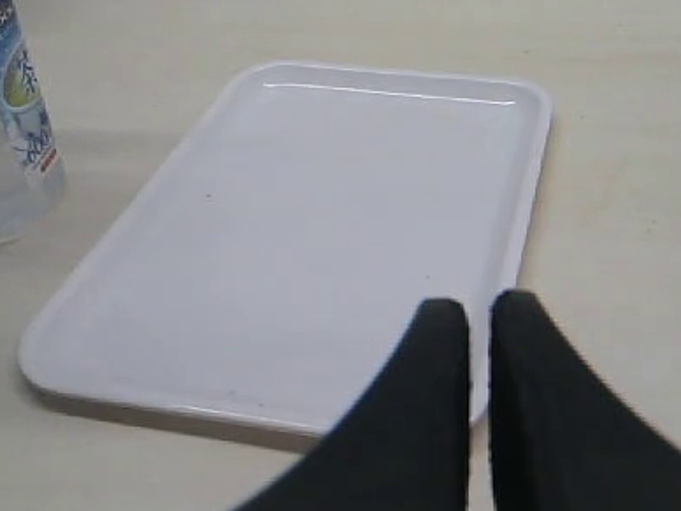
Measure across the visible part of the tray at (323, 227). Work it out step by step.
Real span ≈ 20.0 cm
Edges: (125, 210), (517, 280)
Span in the image = √((517 - 125)² + (280 - 210)²) = 398 px
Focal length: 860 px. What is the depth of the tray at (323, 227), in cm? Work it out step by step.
Distance = focal length × real span / span in the image = 860 × 20.0 / 398 = 43.2 cm
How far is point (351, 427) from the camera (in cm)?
8.1
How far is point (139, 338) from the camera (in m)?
0.371
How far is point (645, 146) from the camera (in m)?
0.478
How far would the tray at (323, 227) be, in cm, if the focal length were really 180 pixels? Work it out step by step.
Distance = focal length × real span / span in the image = 180 × 20.0 / 398 = 9.0 cm
